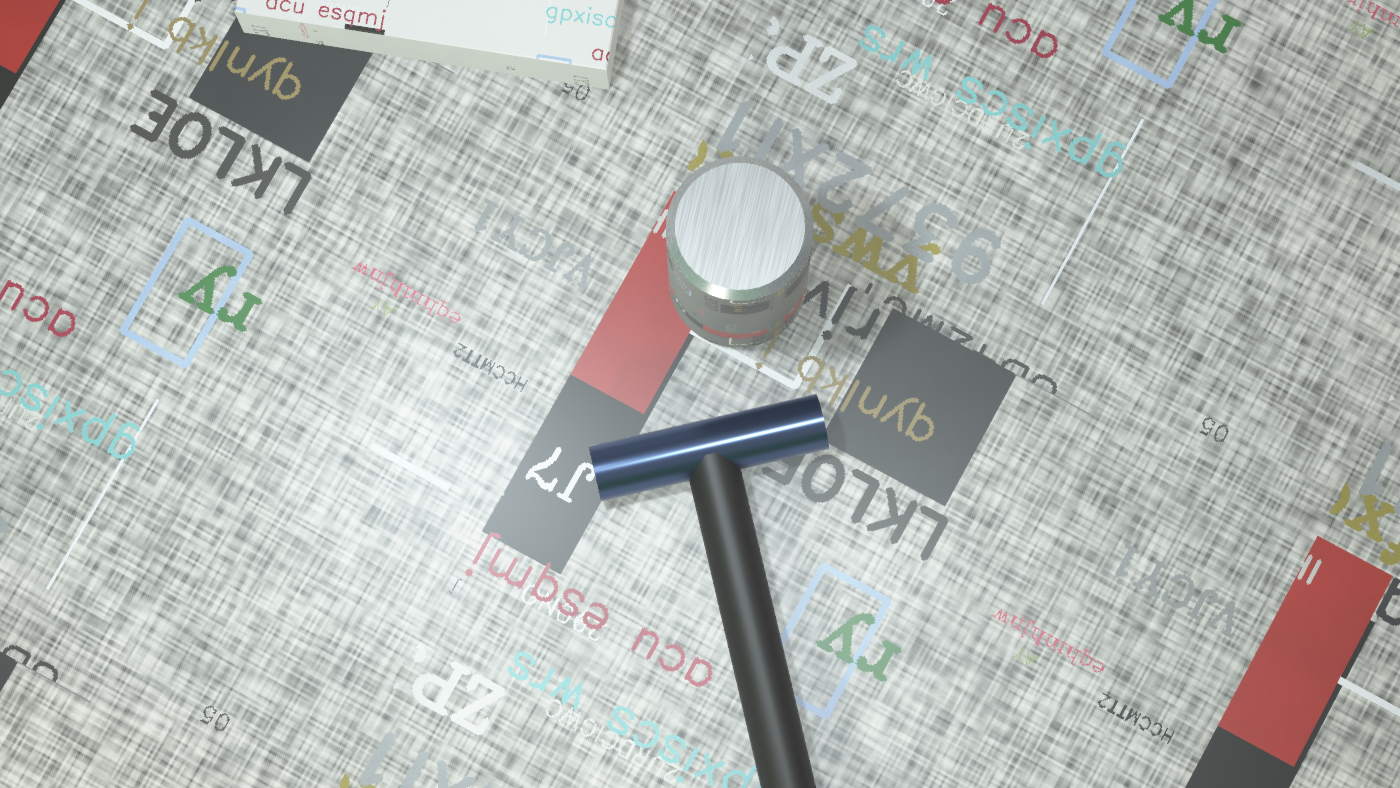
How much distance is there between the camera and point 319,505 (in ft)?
5.691

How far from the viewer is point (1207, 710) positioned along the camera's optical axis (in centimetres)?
171.7

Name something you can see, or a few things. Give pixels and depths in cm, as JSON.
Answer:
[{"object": "hammer", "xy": [733, 551], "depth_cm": 170.5}]

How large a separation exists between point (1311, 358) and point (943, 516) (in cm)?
19.2

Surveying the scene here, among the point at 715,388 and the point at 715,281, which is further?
the point at 715,388

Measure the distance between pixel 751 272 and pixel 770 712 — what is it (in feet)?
0.691

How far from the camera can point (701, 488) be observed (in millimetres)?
1712

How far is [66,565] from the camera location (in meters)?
1.730

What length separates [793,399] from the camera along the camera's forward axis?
1726mm

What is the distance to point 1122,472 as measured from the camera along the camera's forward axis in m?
1.736

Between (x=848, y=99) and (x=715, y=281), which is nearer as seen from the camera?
(x=715, y=281)

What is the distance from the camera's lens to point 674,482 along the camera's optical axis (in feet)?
5.644

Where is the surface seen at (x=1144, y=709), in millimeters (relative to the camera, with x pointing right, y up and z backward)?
(208, -148, -1717)

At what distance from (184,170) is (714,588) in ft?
1.071

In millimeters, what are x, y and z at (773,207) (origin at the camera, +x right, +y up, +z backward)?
(33, 83, -1634)

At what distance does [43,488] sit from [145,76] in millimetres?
206

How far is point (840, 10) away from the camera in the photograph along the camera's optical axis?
1.776m
